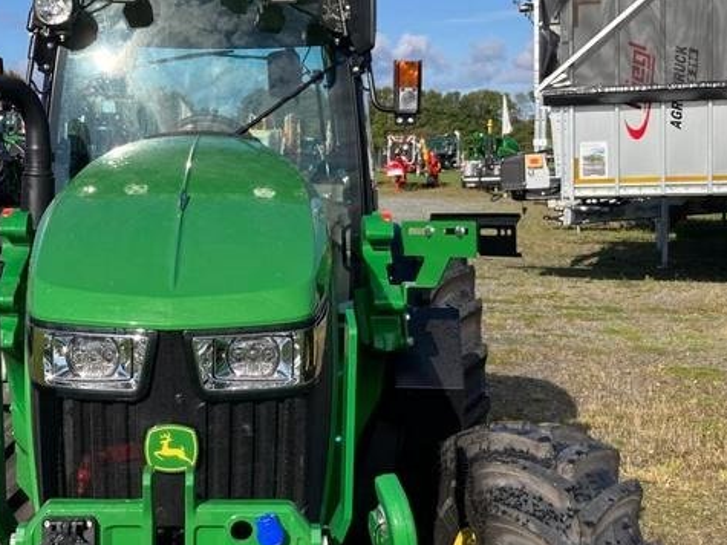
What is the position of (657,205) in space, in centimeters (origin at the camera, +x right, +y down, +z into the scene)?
(342, -78, 1549)

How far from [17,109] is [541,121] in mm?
11661

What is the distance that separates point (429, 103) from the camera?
220 ft

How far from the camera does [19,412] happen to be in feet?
12.0

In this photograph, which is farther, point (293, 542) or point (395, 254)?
point (395, 254)

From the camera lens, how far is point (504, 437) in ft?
11.0

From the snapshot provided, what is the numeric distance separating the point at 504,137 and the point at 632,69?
17457 millimetres

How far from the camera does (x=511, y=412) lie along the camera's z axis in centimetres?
803

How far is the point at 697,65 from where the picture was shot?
14.4 meters

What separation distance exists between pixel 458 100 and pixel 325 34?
7062 centimetres

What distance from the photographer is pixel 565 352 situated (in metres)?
10.5

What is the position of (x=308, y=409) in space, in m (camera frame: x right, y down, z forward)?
(-0.13, 0.33, 3.10)

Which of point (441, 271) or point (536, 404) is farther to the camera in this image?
point (536, 404)

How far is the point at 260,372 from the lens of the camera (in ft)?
9.88

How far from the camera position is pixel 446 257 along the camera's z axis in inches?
226

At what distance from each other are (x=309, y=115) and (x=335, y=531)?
6.01 feet

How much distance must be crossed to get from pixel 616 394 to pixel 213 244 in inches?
234

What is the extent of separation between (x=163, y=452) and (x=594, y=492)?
102 centimetres

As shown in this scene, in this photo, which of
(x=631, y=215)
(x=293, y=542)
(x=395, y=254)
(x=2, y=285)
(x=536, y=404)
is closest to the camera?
(x=293, y=542)

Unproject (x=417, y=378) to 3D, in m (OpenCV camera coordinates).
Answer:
(0.17, 0.34, 4.12)

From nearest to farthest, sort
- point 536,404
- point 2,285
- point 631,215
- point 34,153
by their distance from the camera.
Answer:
point 2,285, point 34,153, point 536,404, point 631,215

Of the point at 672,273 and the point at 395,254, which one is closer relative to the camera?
the point at 395,254

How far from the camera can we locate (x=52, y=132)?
15.2 feet
